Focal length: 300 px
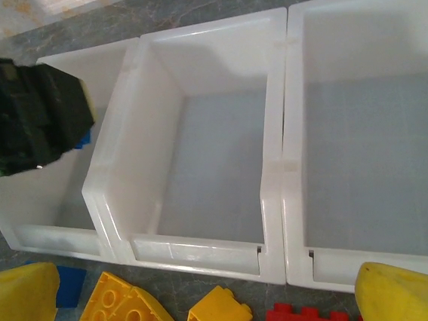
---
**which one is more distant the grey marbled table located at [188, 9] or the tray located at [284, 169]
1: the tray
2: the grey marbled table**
2

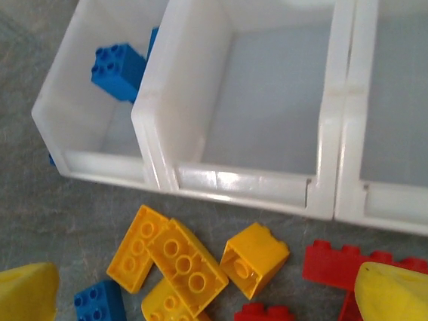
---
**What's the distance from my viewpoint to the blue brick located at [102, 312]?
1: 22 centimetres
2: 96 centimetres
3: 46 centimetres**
1

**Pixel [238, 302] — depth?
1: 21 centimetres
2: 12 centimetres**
1

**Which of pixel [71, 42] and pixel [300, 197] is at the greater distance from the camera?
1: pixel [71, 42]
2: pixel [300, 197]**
1

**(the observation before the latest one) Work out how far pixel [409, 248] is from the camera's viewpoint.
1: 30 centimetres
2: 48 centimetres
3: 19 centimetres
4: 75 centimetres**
3

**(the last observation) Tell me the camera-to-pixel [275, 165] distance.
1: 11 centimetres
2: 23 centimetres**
2

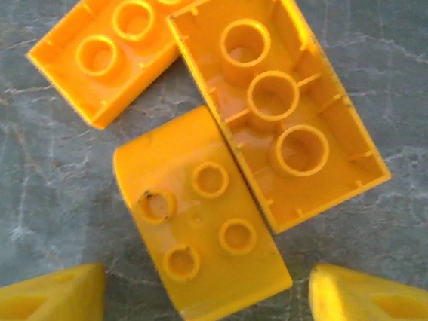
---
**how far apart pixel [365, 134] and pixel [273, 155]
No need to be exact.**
2 centimetres

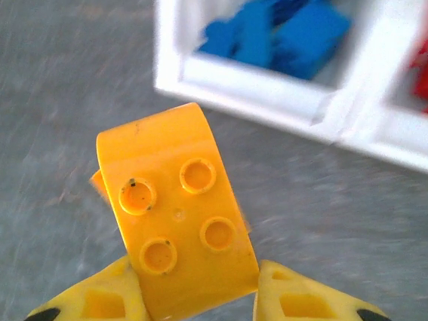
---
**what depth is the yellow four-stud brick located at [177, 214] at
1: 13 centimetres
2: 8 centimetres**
2

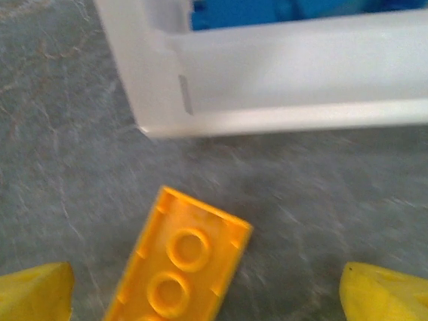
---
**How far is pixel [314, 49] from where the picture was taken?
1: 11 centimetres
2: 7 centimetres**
2

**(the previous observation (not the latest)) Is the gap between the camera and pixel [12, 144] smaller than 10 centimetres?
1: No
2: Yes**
1

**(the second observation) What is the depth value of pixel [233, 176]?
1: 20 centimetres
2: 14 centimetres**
1

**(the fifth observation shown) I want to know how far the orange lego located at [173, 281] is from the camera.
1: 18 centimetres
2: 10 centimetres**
2

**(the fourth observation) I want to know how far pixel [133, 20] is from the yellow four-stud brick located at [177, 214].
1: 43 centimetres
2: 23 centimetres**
2

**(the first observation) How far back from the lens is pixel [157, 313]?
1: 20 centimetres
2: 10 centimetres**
1

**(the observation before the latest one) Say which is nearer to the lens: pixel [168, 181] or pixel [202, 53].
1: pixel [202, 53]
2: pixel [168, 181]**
2

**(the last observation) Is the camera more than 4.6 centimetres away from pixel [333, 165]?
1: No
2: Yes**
2

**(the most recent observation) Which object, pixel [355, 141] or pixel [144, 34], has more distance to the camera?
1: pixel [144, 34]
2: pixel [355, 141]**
2

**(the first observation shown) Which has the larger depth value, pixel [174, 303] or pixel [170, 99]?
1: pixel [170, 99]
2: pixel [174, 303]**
1

